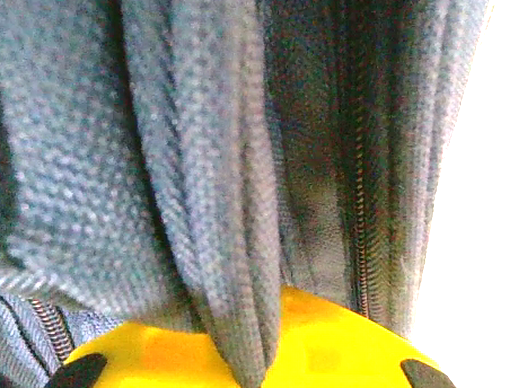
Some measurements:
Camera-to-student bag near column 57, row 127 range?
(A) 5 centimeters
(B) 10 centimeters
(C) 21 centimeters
(A)
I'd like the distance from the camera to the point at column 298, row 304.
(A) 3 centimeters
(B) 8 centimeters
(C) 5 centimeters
(B)
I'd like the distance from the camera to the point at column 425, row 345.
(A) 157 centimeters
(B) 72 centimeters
(B)
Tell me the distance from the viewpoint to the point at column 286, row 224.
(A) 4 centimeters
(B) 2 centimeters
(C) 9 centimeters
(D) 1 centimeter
(C)
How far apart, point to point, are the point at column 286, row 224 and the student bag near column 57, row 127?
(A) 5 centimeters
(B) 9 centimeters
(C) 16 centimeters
(A)
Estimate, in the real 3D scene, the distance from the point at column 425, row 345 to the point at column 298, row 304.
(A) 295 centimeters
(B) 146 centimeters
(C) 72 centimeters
(C)
